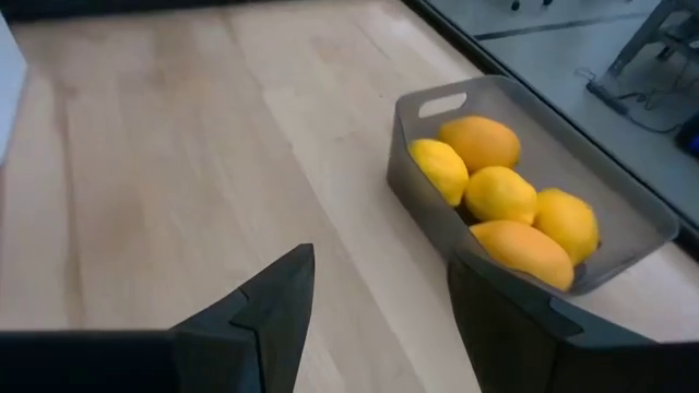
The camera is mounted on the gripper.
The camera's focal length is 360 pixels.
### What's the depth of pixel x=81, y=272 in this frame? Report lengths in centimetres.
25.4

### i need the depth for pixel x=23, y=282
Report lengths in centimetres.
24.4

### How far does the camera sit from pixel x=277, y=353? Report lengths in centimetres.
6.8

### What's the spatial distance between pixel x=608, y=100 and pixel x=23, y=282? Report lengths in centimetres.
257.4

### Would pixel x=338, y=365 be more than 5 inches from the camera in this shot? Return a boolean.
True

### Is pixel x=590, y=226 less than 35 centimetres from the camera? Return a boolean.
True

